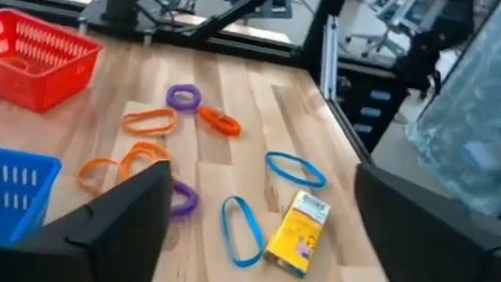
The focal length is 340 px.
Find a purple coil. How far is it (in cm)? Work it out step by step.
Pixel: (183, 106)
Opposite edges: (166, 97), (200, 97)
Apparent span = 200 − 166 = 34 px
Real span ≈ 4.6 cm
Depth = focal length × real span / apparent span = 340 × 4.6 / 34 = 46.0 cm
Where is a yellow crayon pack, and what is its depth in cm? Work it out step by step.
Pixel: (291, 244)
Opposite edges: (281, 224), (318, 242)
Apparent span = √((318 − 281)² + (242 − 224)²) = 41 px
Real span ≈ 3.7 cm
Depth = focal length × real span / apparent span = 340 × 3.7 / 41 = 30.7 cm
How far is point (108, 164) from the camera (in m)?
0.348
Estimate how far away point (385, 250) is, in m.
0.091
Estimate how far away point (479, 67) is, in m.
1.723
